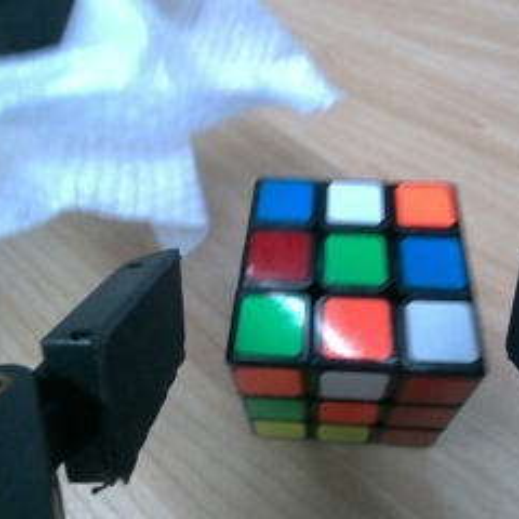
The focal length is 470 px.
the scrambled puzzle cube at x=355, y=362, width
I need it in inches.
2.1 in, roughly.
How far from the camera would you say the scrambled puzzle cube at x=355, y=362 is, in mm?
Roughly 99 mm from the viewpoint.
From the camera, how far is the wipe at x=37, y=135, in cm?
It's about 9.2 cm away.
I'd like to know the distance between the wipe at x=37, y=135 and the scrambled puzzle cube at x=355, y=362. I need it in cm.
~7.9 cm
